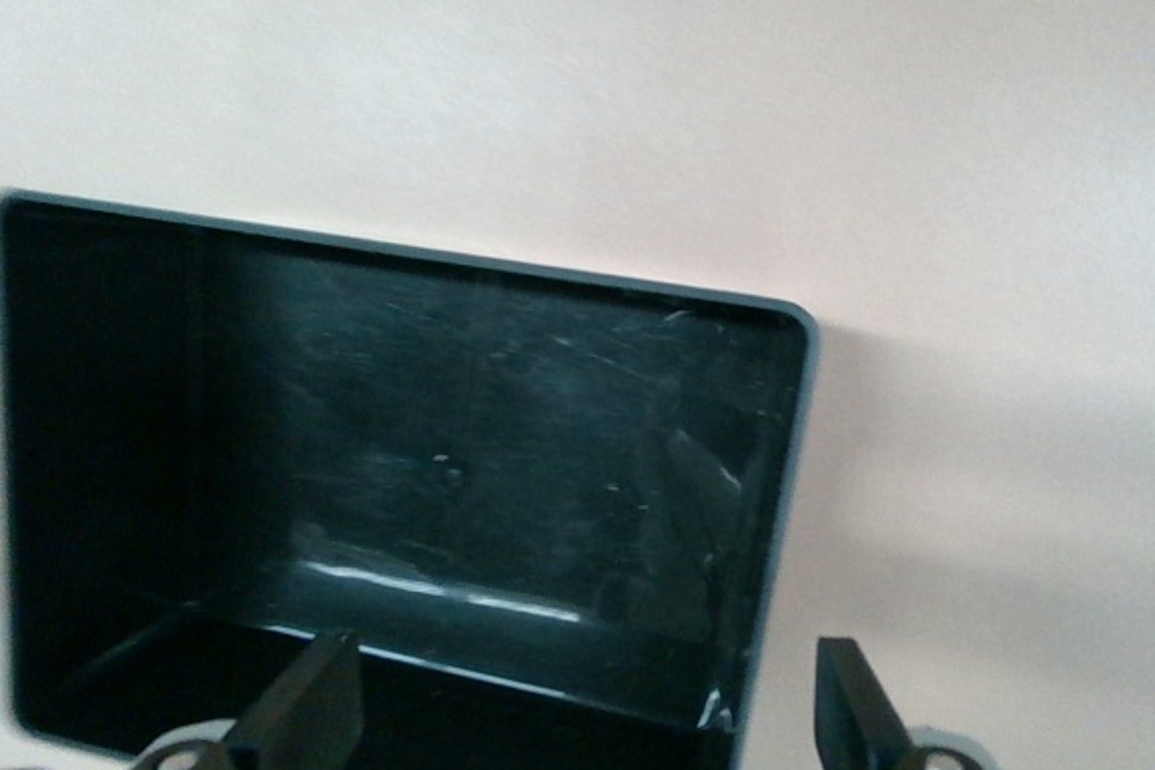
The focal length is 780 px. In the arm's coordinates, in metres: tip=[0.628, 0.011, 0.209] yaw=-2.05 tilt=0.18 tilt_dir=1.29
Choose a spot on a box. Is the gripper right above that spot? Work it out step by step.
Box: pixel (510, 472)
Spot straight below the gripper: (696, 432)
Offset right in the image ≈ -0.093 m
Offset up in the image ≈ -0.022 m
Image right, in the arm's axes = (cos(yaw), sin(yaw)) = (cos(-2.05), sin(-2.05)) = (-0.461, -0.887)
Image up, in the arm's axes = (-sin(yaw), cos(yaw)) = (0.887, -0.461)
Move = offset right * image right + offset up * image up = -0.093 * (-0.461, -0.887) + (-0.022) * (0.887, -0.461) = (0.023, 0.093) m
New position = tip + move = (0.628, 0.011) + (0.023, 0.093) = (0.651, 0.104) m
Distance to move = sqrt(0.023^2 + 0.093^2) = 0.096 m
Lined up (within 0.02 m)? 0.096 >= 0.02, so no
